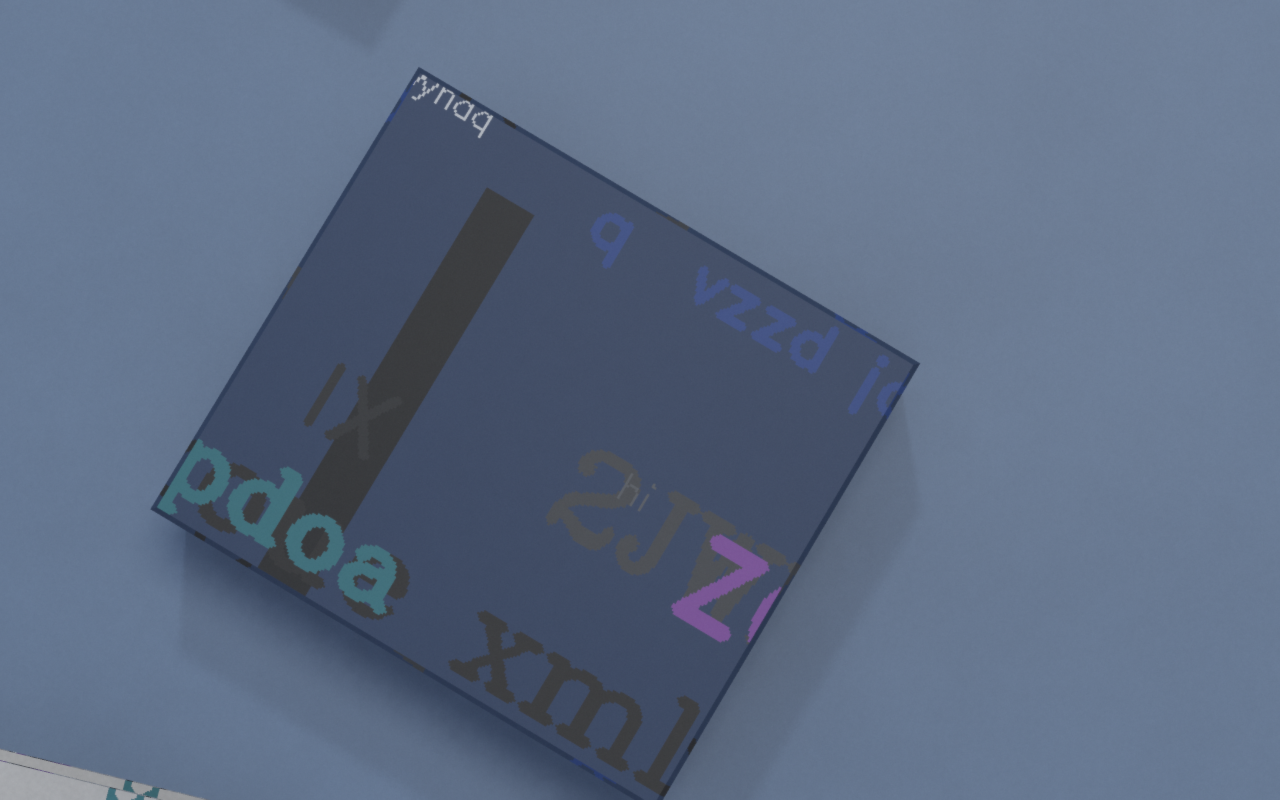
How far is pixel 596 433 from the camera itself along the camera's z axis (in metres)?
0.34

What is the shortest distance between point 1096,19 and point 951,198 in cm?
3.6

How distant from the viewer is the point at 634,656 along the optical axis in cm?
33.5

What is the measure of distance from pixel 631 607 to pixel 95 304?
3.85 inches

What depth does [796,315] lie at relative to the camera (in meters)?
0.34

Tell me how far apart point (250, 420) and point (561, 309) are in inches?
1.82

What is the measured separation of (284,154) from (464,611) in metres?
0.08

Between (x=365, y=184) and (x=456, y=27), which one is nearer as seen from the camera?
(x=365, y=184)

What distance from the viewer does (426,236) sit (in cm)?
33.8

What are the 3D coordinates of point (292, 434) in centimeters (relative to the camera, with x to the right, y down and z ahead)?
(-4.9, 0.5, 33.7)

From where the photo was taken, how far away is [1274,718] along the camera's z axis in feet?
1.19

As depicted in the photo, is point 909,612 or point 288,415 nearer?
point 288,415

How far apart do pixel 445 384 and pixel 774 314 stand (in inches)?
1.86

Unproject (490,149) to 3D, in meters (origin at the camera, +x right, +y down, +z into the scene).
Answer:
(-0.021, -0.035, 0.339)

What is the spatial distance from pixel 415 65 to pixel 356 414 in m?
0.06

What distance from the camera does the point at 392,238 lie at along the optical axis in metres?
0.34

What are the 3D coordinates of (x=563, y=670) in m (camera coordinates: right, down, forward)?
(-0.011, 0.038, 0.335)

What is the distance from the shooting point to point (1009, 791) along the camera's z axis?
1.186 feet

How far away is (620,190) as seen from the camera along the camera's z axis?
0.34 m

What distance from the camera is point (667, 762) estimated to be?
0.33m
